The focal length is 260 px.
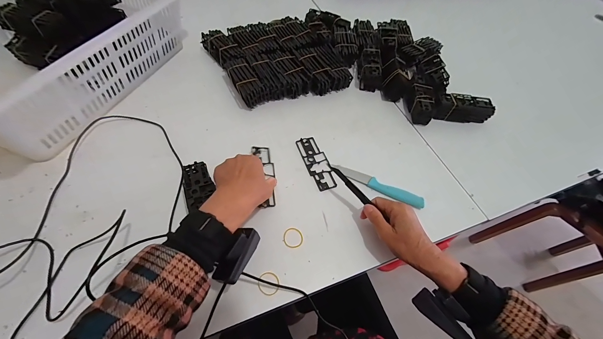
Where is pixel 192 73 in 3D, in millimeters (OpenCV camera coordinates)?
(-266, -235, 627)

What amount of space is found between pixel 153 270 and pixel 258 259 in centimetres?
16.5

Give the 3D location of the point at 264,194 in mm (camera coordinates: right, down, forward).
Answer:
(-56, 37, 381)

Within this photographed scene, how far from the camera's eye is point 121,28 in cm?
47.8

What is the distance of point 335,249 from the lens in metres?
0.406

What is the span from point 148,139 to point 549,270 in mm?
1772

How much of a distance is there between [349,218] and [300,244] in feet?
0.310

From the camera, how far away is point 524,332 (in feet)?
0.930

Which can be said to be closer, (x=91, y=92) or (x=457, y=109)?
(x=91, y=92)

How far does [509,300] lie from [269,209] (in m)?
0.340

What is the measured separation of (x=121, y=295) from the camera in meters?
0.231

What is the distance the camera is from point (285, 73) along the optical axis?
0.570 metres

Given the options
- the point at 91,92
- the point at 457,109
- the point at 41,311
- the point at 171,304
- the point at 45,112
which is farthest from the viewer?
the point at 457,109

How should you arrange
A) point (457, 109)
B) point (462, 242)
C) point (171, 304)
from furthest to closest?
point (462, 242) → point (457, 109) → point (171, 304)

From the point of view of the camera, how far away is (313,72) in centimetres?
58.1

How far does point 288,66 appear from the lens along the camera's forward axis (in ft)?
1.920

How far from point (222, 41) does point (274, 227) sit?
47.6cm

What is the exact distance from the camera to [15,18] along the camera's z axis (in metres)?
0.539

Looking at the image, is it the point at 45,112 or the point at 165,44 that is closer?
the point at 45,112

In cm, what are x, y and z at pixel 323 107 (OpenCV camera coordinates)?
(5.1, -14.3, 58.7)

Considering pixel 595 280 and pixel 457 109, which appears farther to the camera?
pixel 595 280

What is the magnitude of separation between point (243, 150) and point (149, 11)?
0.356 metres

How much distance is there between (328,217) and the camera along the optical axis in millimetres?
435
